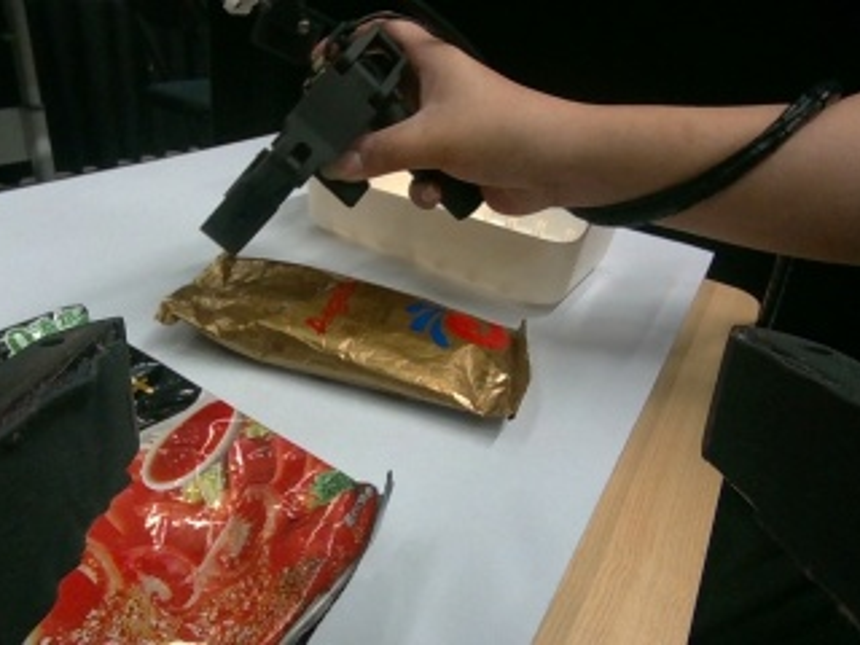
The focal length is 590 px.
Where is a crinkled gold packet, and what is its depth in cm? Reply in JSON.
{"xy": [358, 329], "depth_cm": 30.6}
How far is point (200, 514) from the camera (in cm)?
19.6
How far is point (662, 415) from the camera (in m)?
0.34
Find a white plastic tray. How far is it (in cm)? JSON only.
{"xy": [466, 248], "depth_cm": 39.5}
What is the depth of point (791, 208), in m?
0.27
